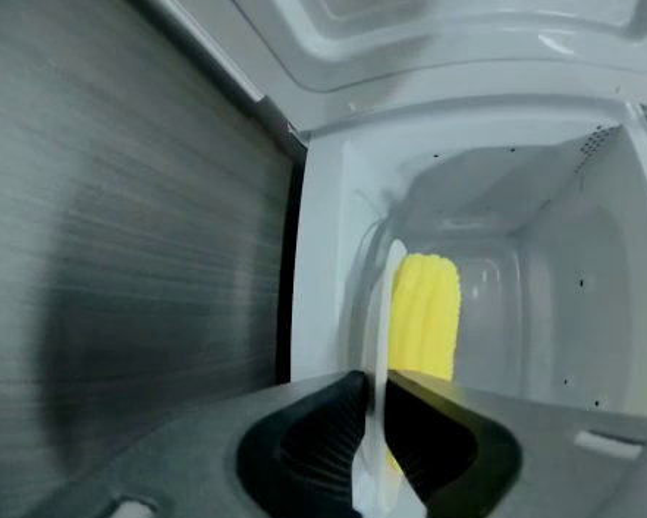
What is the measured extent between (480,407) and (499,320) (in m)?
0.30

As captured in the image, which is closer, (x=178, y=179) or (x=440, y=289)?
(x=178, y=179)

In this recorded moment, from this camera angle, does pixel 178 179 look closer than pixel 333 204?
Yes

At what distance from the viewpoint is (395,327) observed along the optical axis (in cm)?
12.2

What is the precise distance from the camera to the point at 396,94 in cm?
9.9

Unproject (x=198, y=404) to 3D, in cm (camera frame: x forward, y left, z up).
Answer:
(9.2, 6.3, -6.7)

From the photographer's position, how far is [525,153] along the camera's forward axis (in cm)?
11.4

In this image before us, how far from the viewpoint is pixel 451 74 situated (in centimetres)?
7.9

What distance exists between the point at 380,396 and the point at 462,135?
0.502 ft

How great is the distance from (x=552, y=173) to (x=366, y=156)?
162 mm

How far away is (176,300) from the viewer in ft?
0.30

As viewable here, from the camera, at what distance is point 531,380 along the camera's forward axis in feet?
0.63

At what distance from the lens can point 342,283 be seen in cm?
12.5

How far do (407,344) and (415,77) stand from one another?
0.485ft

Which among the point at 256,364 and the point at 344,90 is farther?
the point at 256,364

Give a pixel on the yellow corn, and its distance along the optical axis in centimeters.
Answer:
[424, 317], 12.2 centimeters

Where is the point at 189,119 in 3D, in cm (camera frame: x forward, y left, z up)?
(9.3, 6.6, 6.6)

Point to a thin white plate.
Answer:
(377, 335)

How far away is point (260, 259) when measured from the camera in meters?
0.14
